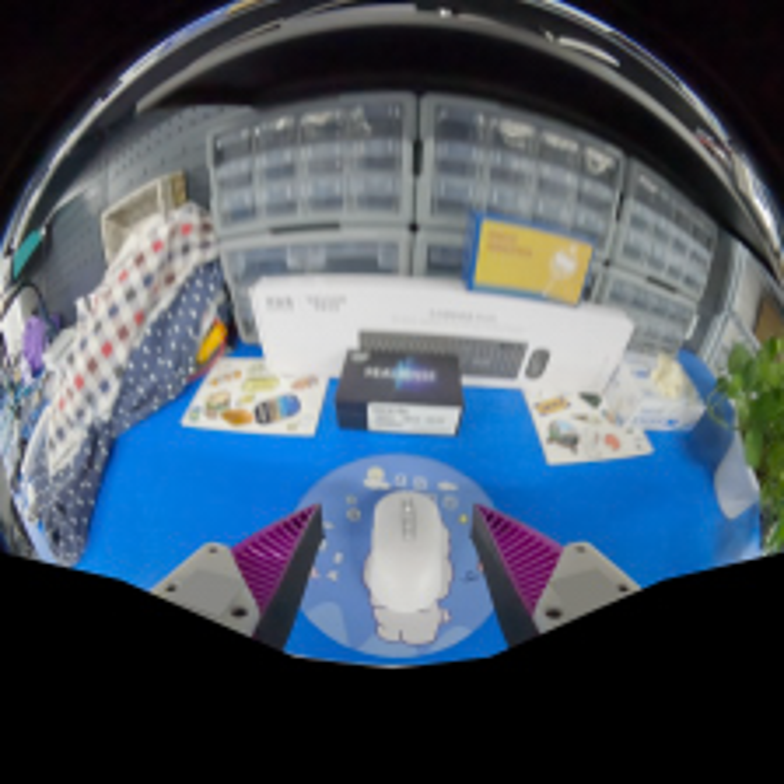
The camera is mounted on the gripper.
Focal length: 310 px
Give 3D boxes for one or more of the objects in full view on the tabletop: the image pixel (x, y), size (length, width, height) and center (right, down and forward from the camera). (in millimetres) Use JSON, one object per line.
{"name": "black box", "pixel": [397, 393], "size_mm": [140, 88, 54], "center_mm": [10, 4, 374]}

